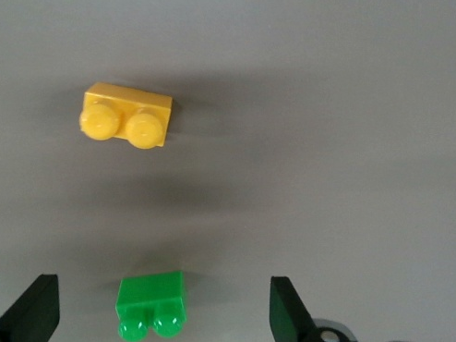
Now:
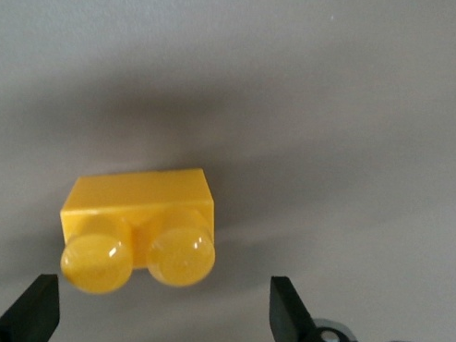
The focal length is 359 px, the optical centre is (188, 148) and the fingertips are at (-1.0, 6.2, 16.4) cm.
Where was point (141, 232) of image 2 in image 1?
[126, 115]
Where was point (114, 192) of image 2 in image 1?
[116, 92]
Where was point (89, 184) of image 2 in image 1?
[102, 85]
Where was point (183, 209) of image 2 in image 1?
[153, 109]
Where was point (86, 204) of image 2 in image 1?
[99, 93]
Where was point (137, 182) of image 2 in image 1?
[131, 91]
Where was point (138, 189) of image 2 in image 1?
[130, 95]
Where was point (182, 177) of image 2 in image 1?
[158, 97]
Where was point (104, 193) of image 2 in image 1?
[110, 91]
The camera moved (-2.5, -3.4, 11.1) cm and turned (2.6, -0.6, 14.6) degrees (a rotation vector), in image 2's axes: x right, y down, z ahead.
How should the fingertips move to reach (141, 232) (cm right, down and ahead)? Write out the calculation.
Same point in image 1: (126, 115)
Lens distortion: small
With the camera's turn undone = (126, 115) rotated by (-2.6, 0.6, -14.6) degrees = (126, 147)
Parallax in y = 147 - 232 = -85 px
Pixels from centre = 147 - 148 = -1 px
Depth = (focal length * move down - pixels from centre * move ahead) / parallax = (359 * (-3.4) - (-1) * 11.1) / (-85) = (-1220.6 - (-11.1)) / (-85) = -1209.5 / (-85) = 14.2 cm
Right of the camera = (x - centre x) * depth / focal length = (141 - 188) * 14.2 / 359 = -1.9 cm
Down from the camera = (y - centre y) * depth / focal length = (232 - 148) * 14.2 / 359 = 3.3 cm
Offset = (right, down, depth) - fingertips = (-1.9, 3.3, 14.2) - (-1.0, 6.2, 16.4) = (-0.9, -2.9, -2.2) cm
Would closing now pinch that exact spot? no
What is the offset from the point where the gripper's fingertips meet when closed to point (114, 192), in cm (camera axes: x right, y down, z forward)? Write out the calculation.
Same point in image 1: (116, 92)
Lens distortion: small
With the camera's turn undone = (116, 92) rotated by (-2.6, 0.6, -14.6) degrees = (111, 128)
Parallax in y = 128 - 192 = -64 px
Pixels from centre = 128 - 148 = -20 px
Depth = (focal length * move down - pixels from centre * move ahead) / parallax = (359 * (-3.4) - (-20) * 11.1) / (-64) = (-1220.6 - (-222)) / (-64) = -998.6 / (-64) = 15.6 cm
Right of the camera = (x - centre x) * depth / focal length = (114 - 188) * 15.6 / 359 = -3.2 cm
Down from the camera = (y - centre y) * depth / focal length = (192 - 148) * 15.6 / 359 = 1.9 cm
Offset = (right, down, depth) - fingertips = (-3.2, 1.9, 15.6) - (-1.0, 6.2, 16.4) = (-2.2, -4.3, -0.8) cm
Would closing now pinch that exact spot? no
